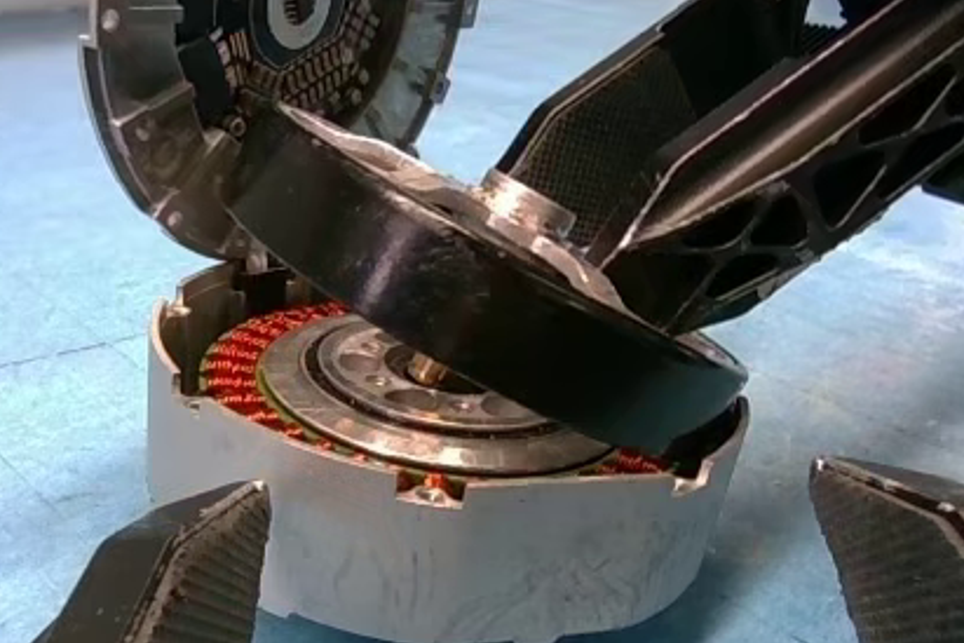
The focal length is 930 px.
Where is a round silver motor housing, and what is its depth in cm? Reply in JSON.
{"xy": [533, 559], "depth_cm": 11.6}
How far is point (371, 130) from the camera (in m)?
0.162
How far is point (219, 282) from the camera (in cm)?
15.0
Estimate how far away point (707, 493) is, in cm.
12.4
